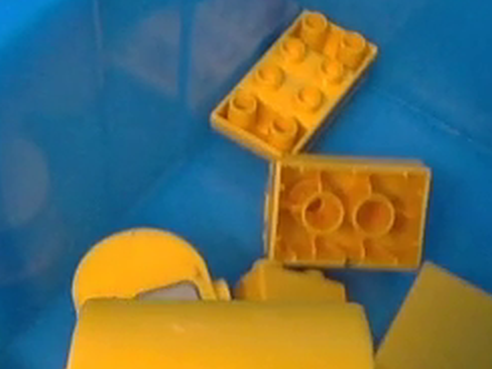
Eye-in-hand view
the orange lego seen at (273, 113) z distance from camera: 27.3 cm
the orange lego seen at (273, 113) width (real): 3.2 cm
